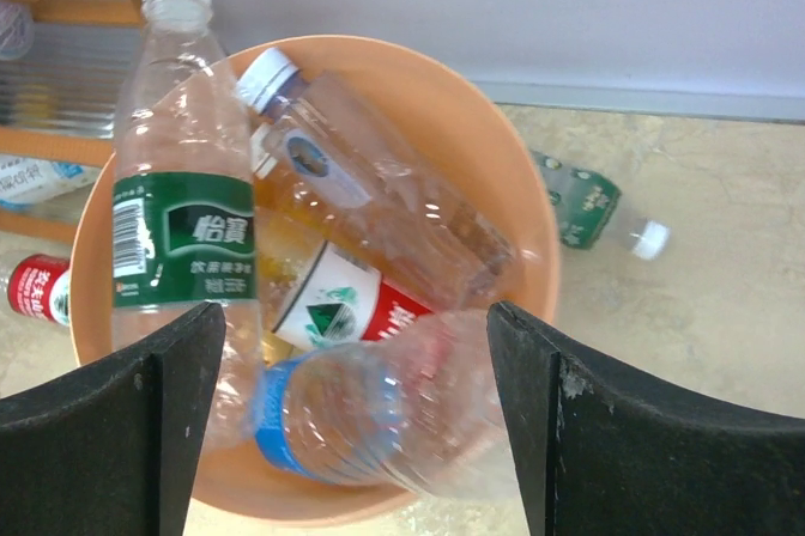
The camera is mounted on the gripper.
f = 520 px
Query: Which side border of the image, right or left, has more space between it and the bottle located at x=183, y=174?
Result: right
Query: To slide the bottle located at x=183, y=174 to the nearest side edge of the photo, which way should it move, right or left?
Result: left
